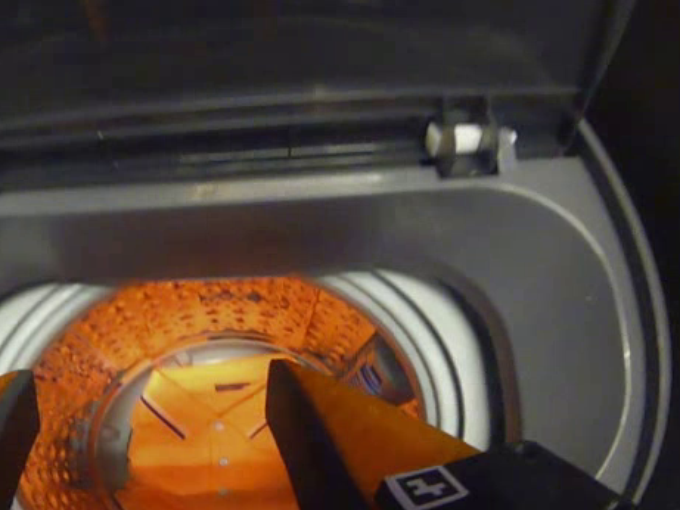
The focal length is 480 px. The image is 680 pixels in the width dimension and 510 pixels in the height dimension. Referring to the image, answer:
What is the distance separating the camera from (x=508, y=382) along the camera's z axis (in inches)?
9.08

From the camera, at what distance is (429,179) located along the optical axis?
0.653 ft

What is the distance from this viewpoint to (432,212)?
210 mm

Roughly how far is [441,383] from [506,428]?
0.049 metres

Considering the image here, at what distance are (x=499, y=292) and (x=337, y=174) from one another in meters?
0.108

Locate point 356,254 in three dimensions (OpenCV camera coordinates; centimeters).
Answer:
(0.8, 0.0, 22.9)

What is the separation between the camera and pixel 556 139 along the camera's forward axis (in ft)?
0.727

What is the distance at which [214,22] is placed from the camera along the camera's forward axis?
16.3 cm

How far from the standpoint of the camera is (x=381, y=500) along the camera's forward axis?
88 millimetres

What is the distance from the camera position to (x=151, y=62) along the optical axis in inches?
6.63

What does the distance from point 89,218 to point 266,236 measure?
75 millimetres

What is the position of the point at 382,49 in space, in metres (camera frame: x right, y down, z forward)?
(0.024, -0.096, 0.189)

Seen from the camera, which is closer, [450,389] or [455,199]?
[455,199]

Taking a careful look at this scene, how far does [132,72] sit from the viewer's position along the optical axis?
0.169 m

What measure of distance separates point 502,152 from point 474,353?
4.49 inches

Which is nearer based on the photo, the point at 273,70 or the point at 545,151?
the point at 273,70

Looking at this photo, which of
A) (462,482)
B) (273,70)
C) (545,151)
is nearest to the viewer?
(462,482)

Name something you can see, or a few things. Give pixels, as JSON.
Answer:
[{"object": "orange garment", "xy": [210, 473]}, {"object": "perforated drum", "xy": [210, 311]}, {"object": "top-loading washing machine", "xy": [564, 260]}]
